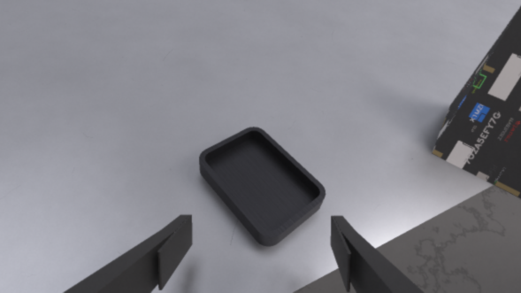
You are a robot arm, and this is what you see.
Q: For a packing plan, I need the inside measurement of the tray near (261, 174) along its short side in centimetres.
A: 4.3
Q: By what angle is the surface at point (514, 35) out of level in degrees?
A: 53
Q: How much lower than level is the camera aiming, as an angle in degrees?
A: 49
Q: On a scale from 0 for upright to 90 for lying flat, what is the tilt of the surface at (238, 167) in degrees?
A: 90
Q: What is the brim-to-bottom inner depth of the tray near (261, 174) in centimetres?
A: 0.8
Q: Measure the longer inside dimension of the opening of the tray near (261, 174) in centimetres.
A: 6.4
